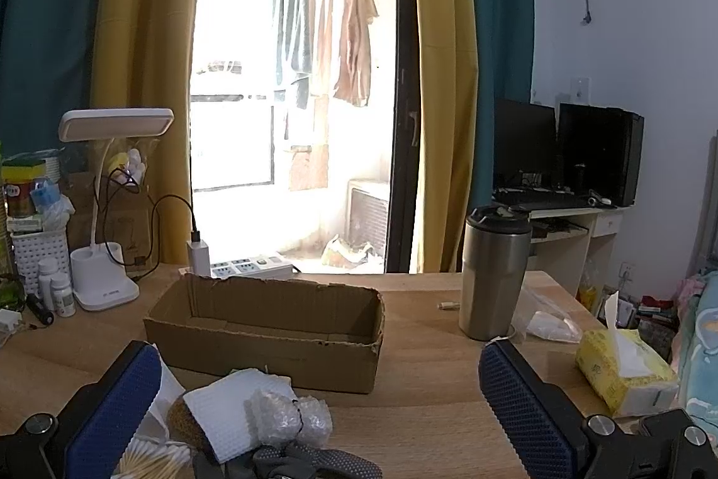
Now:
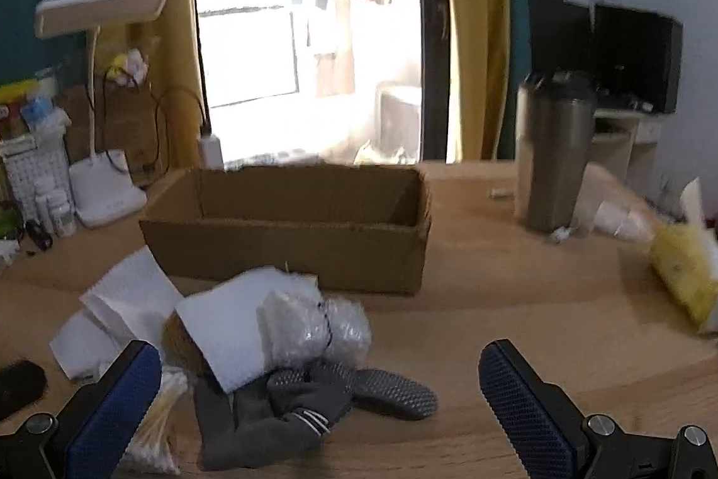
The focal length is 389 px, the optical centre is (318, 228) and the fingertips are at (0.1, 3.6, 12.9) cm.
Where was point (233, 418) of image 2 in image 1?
out of view
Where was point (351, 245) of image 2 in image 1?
[318, 355]
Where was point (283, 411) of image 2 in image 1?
[265, 478]
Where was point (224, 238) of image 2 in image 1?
[215, 341]
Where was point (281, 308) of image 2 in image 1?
[265, 404]
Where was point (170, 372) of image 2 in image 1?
[177, 445]
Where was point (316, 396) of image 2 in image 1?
[290, 467]
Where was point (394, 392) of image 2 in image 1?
[349, 466]
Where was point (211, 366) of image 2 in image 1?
[210, 442]
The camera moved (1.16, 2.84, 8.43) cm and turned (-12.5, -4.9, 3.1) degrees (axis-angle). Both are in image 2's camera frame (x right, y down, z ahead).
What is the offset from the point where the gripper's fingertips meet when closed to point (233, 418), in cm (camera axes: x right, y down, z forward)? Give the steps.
In image 1: out of view, so can't triangulate
Depth ≈ 21.4 cm
Right of the camera ≈ -5.2 cm
Down from the camera ≈ 11.7 cm
Offset = (right, down, depth) - fingertips = (-5.2, 11.7, 21.4) - (0.1, 3.6, 12.9) = (-5.3, 8.1, 8.5) cm
Is that point where the fingertips would close? no
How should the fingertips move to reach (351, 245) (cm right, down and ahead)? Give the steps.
In image 1: (318, 355)
Lens distortion: too large to triangulate
Depth ≈ 29.5 cm
Right of the camera = (x - centre x) * depth / focal length = (351 - 318) * 29.5 / 389 = 2.5 cm
Down from the camera = (y - centre y) * depth / focal length = (245 - 228) * 29.5 / 389 = 1.3 cm
Offset = (right, down, depth) - fingertips = (2.5, 1.3, 29.5) - (0.1, 3.6, 12.9) = (2.4, -2.3, 16.6) cm
Is that point where the fingertips would close? no
